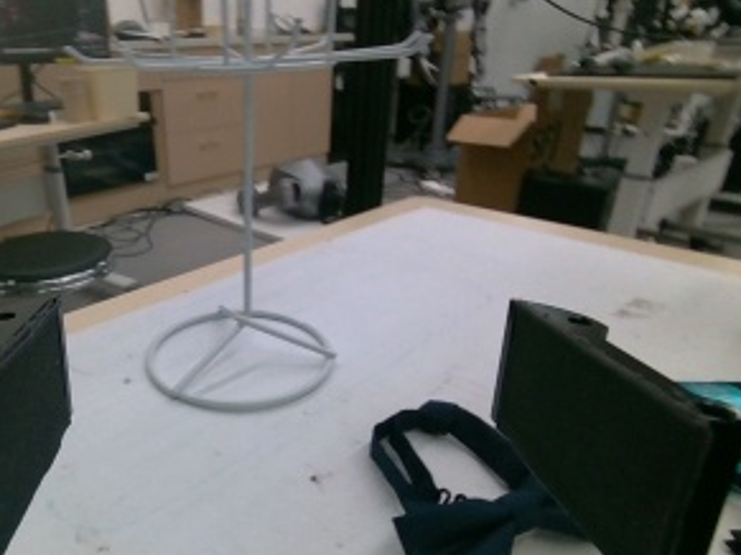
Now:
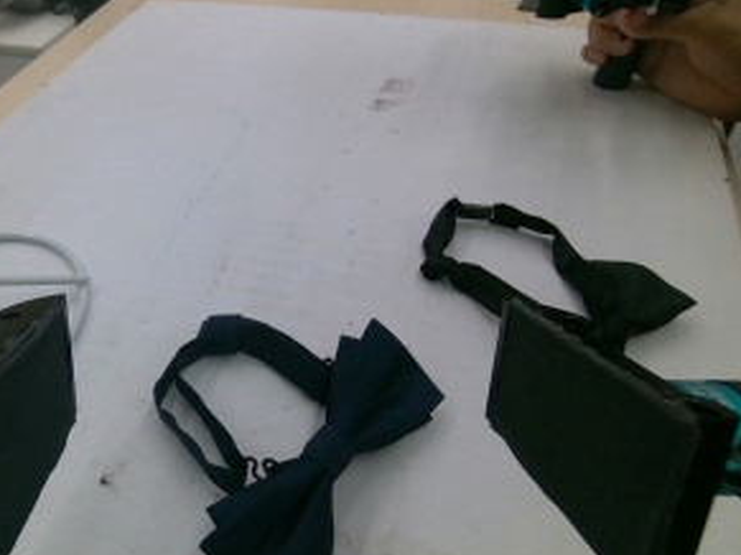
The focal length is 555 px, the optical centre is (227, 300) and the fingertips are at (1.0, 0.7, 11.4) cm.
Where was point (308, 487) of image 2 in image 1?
[493, 522]
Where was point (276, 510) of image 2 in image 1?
[461, 524]
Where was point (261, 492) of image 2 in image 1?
[451, 505]
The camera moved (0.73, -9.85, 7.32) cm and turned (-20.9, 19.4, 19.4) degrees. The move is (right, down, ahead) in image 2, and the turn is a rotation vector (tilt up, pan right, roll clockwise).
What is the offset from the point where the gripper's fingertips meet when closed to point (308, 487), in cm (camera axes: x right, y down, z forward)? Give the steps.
In image 1: (493, 522)
Lens distortion: small
Without the rotation = (493, 522) rotated by (20.9, -19.4, -19.4) degrees = (299, 244)
Parallax in y = 244 - 487 = -243 px
Pixels from centre = 244 - 300 = -56 px
Depth = (focal length * move down - pixels from centre * move ahead) / parallax = (555 * (-9.85) - (-56) * 7.32) / (-243) = (-5466.75 - (-409.92)) / (-243) = -5056.83 / (-243) = 20.8 cm
Right of the camera = (x - centre x) * depth / focal length = (308 - 227) * 20.8 / 555 = 3.0 cm
Down from the camera = (y - centre y) * depth / focal length = (487 - 300) * 20.8 / 555 = 7.0 cm
Offset = (right, down, depth) - fingertips = (3.0, 7.0, 20.8) - (1.0, 0.7, 11.4) = (2.0, 6.3, 9.4) cm
Would the fingertips close on that exact spot? no
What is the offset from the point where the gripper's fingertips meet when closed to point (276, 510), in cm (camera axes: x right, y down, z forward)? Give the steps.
In image 1: (461, 524)
Lens distortion: small
Without the rotation = (461, 524) rotated by (20.9, -19.4, -19.4) degrees = (276, 256)
Parallax in y = 256 - 510 = -254 px
Pixels from centre = 256 - 300 = -44 px
Depth = (focal length * move down - pixels from centre * move ahead) / parallax = (555 * (-9.85) - (-44) * 7.32) / (-254) = (-5466.75 - (-322.08)) / (-254) = -5144.67 / (-254) = 20.3 cm
Right of the camera = (x - centre x) * depth / focal length = (276 - 227) * 20.3 / 555 = 1.8 cm
Down from the camera = (y - centre y) * depth / focal length = (510 - 300) * 20.3 / 555 = 7.7 cm
Offset = (right, down, depth) - fingertips = (1.8, 7.7, 20.3) - (1.0, 0.7, 11.4) = (0.8, 7.0, 8.9) cm
Would the fingertips close on that exact spot? no
